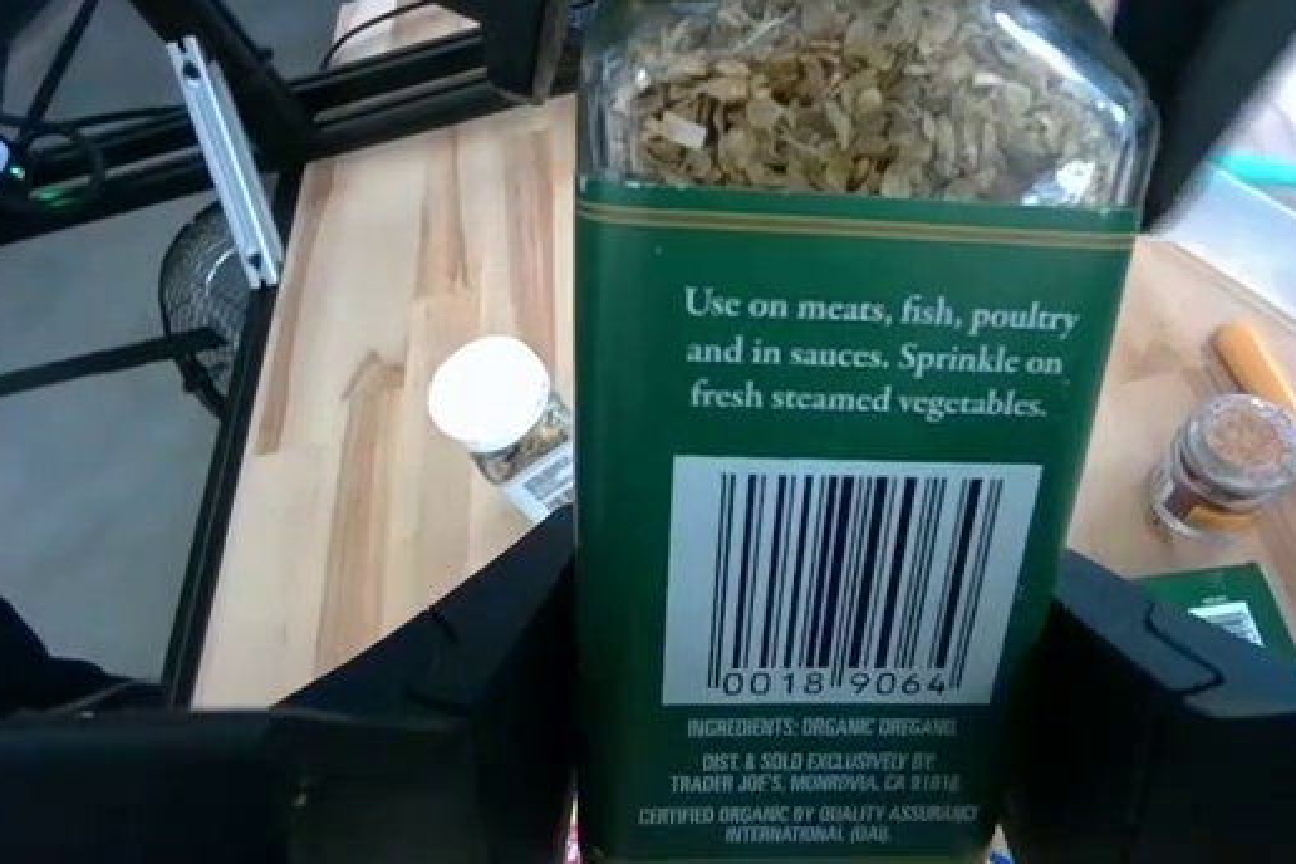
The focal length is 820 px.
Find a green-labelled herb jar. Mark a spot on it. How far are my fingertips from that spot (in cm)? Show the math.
Where the fingertips would meet: at (784, 546), depth ≈ 10.9 cm
Green-labelled herb jar: at (855, 390), depth ≈ 6.2 cm
Ahead = object depth − fingertip depth = 6.2 − 10.9 = -4.7 cm
Right of the fingertips ≈ 0.1 cm
Down from the fingertips ≈ -2.0 cm
Distance = √(ahead² + right² + down²) = √((-4.7)² + 0.1² + (-2.0)²) = 5.1 cm
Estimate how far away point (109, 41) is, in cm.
248.8
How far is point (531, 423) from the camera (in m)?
0.31
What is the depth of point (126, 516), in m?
1.54
